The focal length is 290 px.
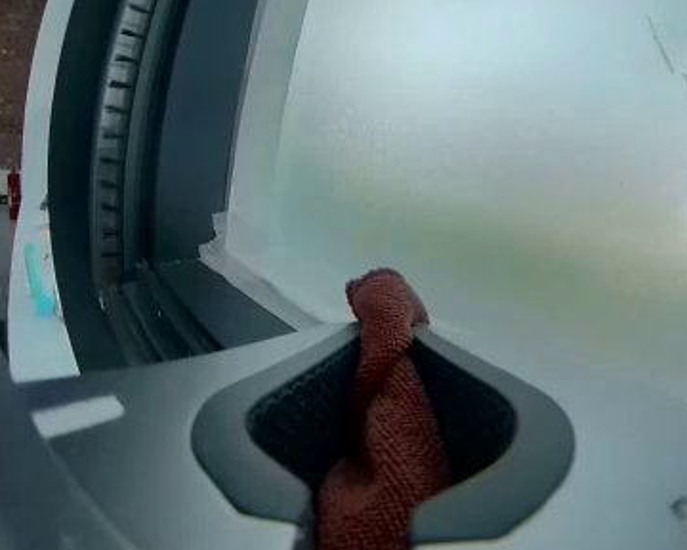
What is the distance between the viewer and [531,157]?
0.082 metres

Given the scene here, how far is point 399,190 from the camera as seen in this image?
0.118 m

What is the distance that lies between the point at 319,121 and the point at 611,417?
0.624 feet

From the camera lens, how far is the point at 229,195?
199 millimetres

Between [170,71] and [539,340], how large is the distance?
0.228 meters

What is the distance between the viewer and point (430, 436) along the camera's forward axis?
0.300ft

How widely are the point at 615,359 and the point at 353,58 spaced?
173 mm

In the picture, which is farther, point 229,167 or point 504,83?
point 229,167

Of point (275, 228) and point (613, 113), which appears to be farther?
point (275, 228)

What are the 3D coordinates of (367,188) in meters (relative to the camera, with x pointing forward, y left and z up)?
(0.128, -0.010, 0.039)

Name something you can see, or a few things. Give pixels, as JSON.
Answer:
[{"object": "cloth", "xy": [374, 465]}]

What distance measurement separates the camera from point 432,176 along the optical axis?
0.107 metres

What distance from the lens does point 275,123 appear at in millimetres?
156

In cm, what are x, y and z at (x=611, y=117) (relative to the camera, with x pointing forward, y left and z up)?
(6.0, -8.8, 4.6)

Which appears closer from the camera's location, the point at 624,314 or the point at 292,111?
the point at 624,314

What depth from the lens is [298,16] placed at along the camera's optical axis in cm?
12.6

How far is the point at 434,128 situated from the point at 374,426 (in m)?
0.111

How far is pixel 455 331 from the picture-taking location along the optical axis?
0.120 meters
